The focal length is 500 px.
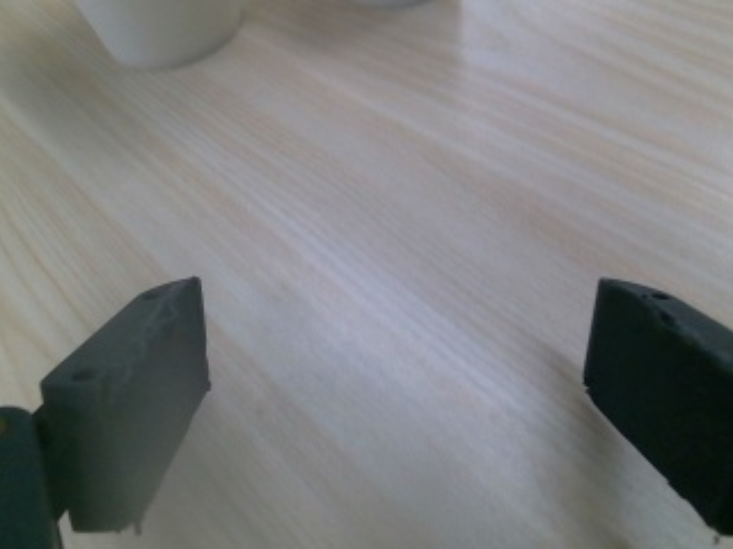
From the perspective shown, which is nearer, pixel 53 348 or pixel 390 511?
pixel 390 511

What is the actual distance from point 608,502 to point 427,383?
0.043 metres

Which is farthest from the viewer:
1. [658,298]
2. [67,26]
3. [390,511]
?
[67,26]

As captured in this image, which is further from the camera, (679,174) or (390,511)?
(679,174)

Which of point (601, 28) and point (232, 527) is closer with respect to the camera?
point (232, 527)

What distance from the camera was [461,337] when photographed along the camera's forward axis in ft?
0.398

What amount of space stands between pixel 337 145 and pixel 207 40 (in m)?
0.068

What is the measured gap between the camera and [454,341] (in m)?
0.121

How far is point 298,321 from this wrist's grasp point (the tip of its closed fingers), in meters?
0.027

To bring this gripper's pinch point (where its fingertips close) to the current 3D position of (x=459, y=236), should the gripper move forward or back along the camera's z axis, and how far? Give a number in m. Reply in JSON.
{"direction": "forward", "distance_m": 0.023}

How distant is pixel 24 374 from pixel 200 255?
0.174 ft

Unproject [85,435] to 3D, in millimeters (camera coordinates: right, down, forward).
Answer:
(-35, 20, 61)

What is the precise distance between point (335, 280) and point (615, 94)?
0.355 ft

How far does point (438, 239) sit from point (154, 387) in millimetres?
84

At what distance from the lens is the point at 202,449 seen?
111mm

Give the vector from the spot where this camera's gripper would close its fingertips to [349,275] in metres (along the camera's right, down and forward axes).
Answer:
(-0.010, -0.006, 0.019)

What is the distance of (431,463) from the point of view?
10.7 centimetres

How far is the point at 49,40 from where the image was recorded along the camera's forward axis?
19.7cm

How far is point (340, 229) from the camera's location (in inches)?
5.48

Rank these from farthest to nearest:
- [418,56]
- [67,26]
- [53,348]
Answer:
[67,26] > [418,56] > [53,348]

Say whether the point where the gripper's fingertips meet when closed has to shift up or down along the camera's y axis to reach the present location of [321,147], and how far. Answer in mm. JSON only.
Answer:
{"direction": "up", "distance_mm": 46}

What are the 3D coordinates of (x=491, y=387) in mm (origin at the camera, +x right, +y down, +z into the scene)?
(28, 26, 115)

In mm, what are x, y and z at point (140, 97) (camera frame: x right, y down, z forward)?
(-80, -63, 174)

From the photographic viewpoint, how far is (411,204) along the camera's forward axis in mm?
142

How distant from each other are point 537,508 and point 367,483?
3.5 cm

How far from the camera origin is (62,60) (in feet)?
0.620

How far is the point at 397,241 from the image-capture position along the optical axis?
136mm
